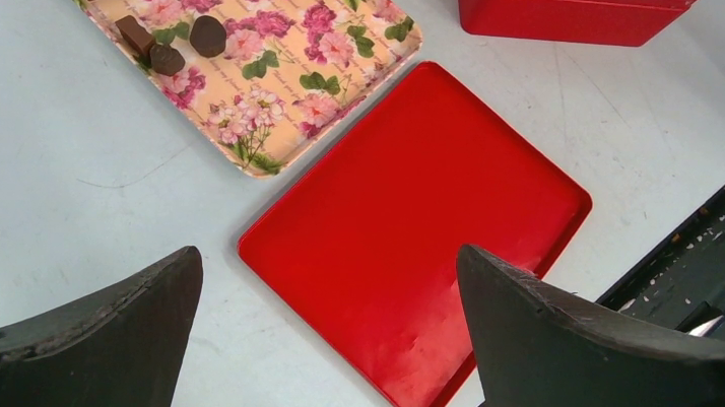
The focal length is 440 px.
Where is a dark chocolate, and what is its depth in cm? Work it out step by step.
Pixel: (207, 38)
Edges: (208, 16), (208, 57)
Size in the image = 57 - 16 = 41 px
Real size: about 3.4 cm
Distance from the camera = focal length * real size / size in the image = 440 * 3.4 / 41 = 36.5 cm
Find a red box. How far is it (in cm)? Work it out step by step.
Pixel: (513, 11)
Edges: (459, 1), (695, 1)
Size in the image = 695 - 459 = 236 px
Real size: about 20.5 cm
Distance from the camera = focal length * real size / size in the image = 440 * 20.5 / 236 = 38.2 cm
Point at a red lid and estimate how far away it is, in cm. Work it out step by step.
Pixel: (432, 182)
Edges: (326, 339), (519, 137)
Size in the image = sqrt((519 - 326)^2 + (339 - 137)^2) = 279 px
Real size: about 24.7 cm
Distance from the camera = focal length * real size / size in the image = 440 * 24.7 / 279 = 39.0 cm
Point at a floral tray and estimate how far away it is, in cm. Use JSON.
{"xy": [321, 42], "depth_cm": 40.3}
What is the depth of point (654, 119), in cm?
42.4
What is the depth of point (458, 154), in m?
0.389
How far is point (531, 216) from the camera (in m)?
0.381
